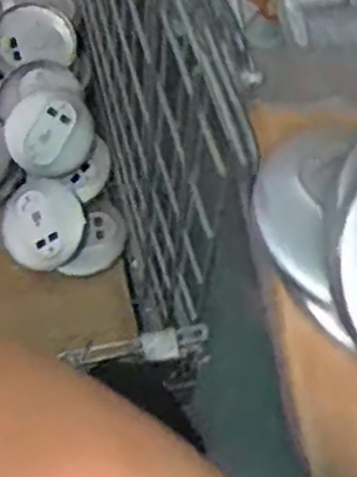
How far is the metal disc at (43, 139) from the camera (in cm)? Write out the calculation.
Edges: (3, 133), (95, 133)
True size ≈ 14.0 cm
Size in the image = 95 − 3 = 92 px
Focal length ≈ 760 px
Distance from the camera = focal length × true size ÷ size in the image = 760 × 14.0 ÷ 92 = 115.7 cm
